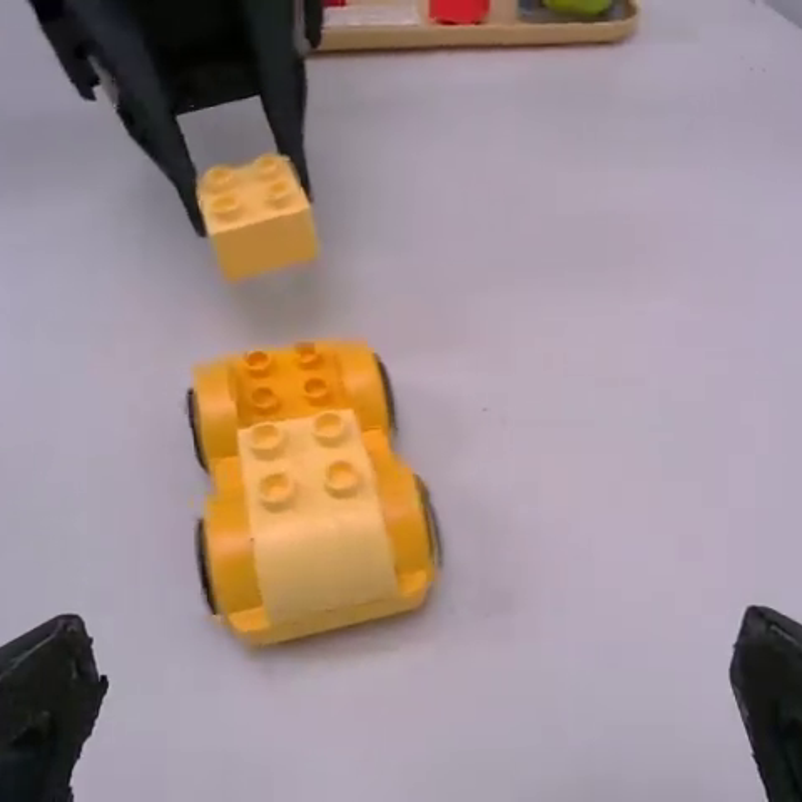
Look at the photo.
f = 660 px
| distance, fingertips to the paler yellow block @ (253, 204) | 15.4 cm |
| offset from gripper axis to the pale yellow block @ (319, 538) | 2.2 cm to the left, then 2.2 cm down |
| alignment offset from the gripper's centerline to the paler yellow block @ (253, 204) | 5.0 cm to the left, then 4.1 cm up |
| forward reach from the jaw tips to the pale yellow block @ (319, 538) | 5.5 cm |
